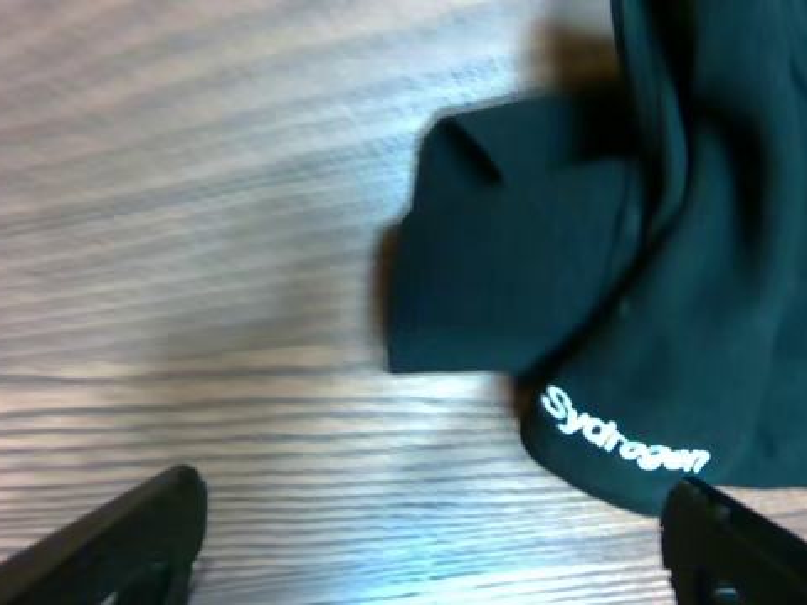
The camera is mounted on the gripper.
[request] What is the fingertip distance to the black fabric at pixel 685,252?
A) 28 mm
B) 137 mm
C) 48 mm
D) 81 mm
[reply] D)
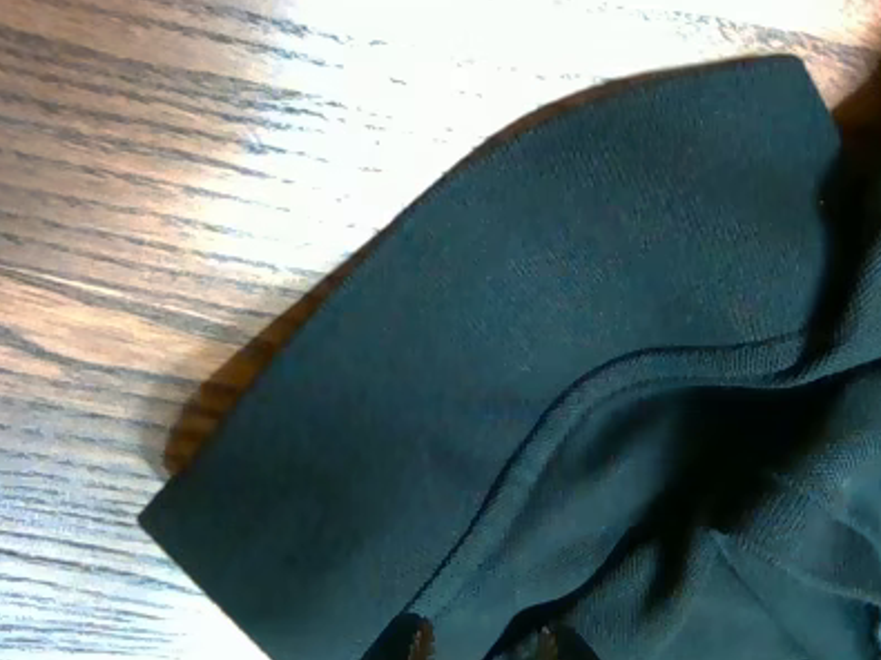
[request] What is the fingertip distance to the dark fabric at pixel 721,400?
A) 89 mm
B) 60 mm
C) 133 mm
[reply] A)
